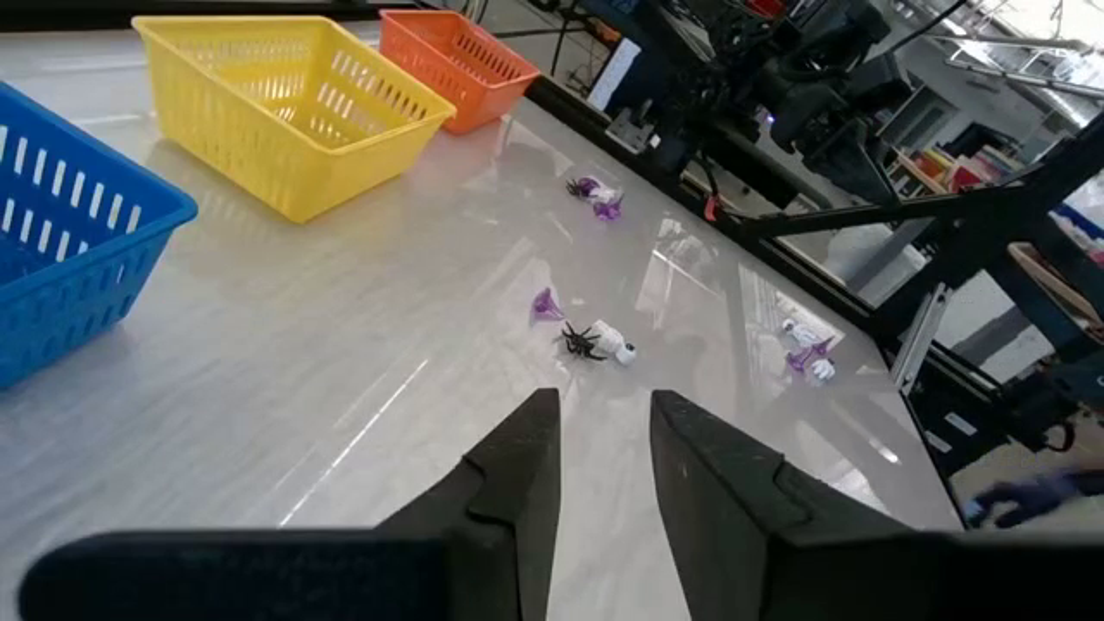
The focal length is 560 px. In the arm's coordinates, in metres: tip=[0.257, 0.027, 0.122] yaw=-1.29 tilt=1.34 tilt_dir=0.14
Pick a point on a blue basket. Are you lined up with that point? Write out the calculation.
Blue basket: at (94, 214)
Going straight down, the gripper lands: below the image
Gap right in the image ≈ -0.151 m
Gap up in the image ≈ 0.105 m
Image right, in the arm's axes = (cos(yaw), sin(yaw)) = (cos(-1.29), sin(-1.29)) = (0.277, -0.961)
Image up, in the arm's axes = (-sin(yaw), cos(yaw)) = (0.961, 0.277)
Move = gap right * image right + gap up * image up = -0.151 * (0.277, -0.961) + 0.105 * (0.961, 0.277) = (0.059, 0.174) m
New position = tip + move = (0.257, 0.027) + (0.059, 0.174) = (0.316, 0.201) m
Distance to move = sqrt(0.059^2 + 0.174^2) = 0.184 m
Lined up (within 0.02 m)? 0.184 >= 0.02, so no
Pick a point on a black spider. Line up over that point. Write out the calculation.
Black spider: at (580, 344)
Going straight down, the gripper lands: below the image
Gap right in the image ≈ 0.076 m
Gap up in the image ≈ 0.205 m
Image right, in the arm's axes = (cos(yaw), sin(yaw)) = (cos(-1.29), sin(-1.29)) = (0.277, -0.961)
Image up, in the arm's axes = (-sin(yaw), cos(yaw)) = (0.961, 0.277)
Move = gap right * image right + gap up * image up = 0.076 * (0.277, -0.961) + 0.205 * (0.961, 0.277) = (0.218, -0.016) m
New position = tip + move = (0.257, 0.027) + (0.218, -0.016) = (0.475, 0.011) m
Distance to move = sqrt(0.218^2 + (-0.016)^2) = 0.219 m
Lined up to begin with (within 0.02 m)? 0.219 >= 0.02, so no
